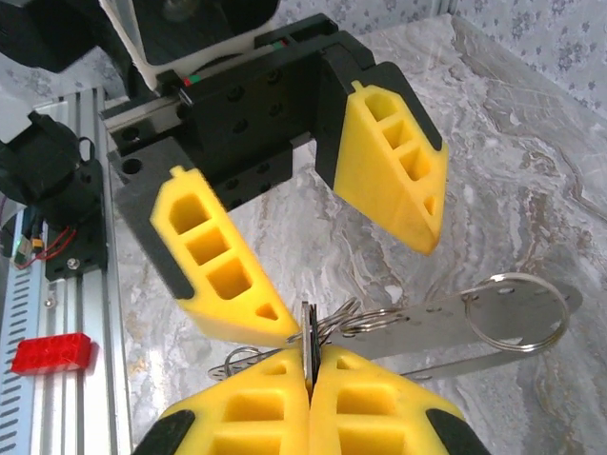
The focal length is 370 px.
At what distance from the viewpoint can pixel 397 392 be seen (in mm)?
69

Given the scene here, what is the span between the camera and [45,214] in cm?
45.1

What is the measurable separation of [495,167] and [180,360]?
466 millimetres

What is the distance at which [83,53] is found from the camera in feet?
0.658

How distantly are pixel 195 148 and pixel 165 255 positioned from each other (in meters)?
0.053

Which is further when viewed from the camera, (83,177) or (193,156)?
(83,177)

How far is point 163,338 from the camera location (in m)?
0.396

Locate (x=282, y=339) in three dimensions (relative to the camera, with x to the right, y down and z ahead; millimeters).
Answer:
(-6, 33, 109)

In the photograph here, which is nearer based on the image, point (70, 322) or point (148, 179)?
point (148, 179)

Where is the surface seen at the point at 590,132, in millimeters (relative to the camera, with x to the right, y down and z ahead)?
(420, -139, 538)

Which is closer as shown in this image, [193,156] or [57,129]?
[193,156]

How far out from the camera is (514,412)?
332mm

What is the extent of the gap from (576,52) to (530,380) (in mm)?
532

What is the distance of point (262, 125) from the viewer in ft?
0.489

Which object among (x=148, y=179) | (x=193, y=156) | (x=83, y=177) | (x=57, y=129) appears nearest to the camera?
(x=148, y=179)

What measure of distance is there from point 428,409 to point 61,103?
800mm

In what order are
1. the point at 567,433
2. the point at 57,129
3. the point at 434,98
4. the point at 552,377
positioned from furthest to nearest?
the point at 434,98, the point at 57,129, the point at 552,377, the point at 567,433

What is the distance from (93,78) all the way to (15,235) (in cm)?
33.7

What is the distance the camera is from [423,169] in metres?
0.135

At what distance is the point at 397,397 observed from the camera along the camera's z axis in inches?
2.65

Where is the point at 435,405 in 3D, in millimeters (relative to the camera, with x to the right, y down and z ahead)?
(23, 31, 64)

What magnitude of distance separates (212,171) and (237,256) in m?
0.058

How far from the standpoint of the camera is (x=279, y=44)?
0.467 ft
